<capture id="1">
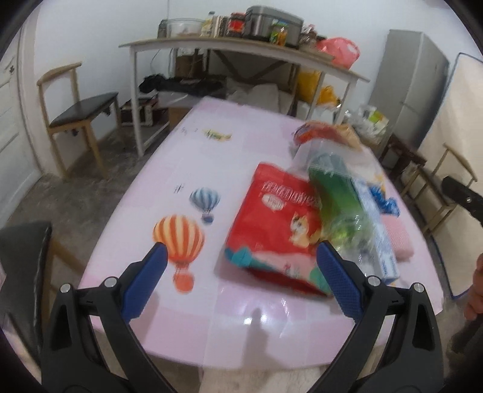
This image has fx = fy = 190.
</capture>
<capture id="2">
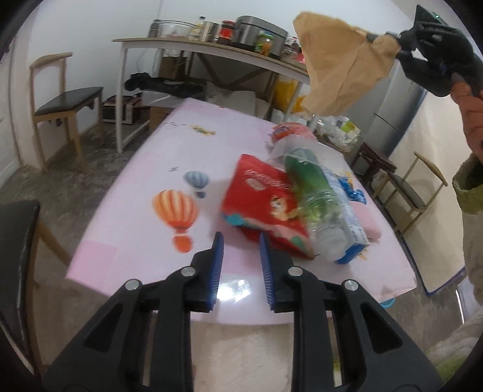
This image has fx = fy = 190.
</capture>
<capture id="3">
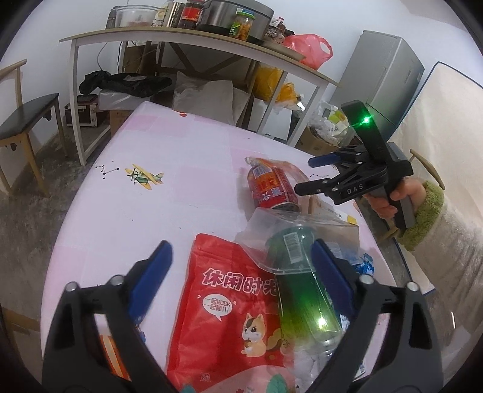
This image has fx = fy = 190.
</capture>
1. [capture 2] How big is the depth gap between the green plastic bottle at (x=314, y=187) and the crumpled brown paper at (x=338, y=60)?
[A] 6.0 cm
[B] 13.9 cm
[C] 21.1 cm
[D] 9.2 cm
[B]
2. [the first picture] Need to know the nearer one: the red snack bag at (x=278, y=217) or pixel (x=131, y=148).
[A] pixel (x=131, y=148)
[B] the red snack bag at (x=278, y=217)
[B]
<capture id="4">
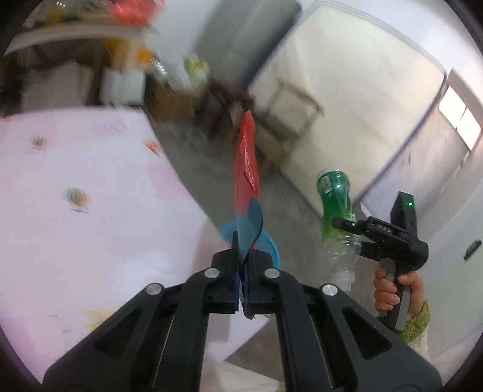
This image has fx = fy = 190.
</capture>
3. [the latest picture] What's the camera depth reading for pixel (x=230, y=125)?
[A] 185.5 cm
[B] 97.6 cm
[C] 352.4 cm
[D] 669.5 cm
[A]
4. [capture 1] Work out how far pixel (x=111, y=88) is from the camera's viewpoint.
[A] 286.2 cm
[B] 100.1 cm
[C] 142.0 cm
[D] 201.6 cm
[B]
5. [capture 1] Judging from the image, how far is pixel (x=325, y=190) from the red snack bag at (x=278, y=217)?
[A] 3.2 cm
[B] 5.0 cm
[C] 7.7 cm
[C]
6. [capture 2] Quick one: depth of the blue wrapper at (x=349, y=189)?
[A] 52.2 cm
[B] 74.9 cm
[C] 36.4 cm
[C]
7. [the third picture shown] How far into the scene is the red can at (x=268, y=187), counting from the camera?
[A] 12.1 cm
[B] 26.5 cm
[B]
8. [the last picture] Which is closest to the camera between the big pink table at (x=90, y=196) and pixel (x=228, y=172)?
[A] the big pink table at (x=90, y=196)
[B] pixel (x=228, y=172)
[A]
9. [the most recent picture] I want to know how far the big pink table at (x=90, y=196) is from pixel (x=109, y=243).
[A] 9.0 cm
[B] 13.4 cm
[A]
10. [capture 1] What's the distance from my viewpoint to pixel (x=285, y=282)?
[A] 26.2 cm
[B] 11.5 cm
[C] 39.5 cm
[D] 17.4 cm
[D]
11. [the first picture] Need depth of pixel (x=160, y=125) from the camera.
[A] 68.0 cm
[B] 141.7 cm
[B]
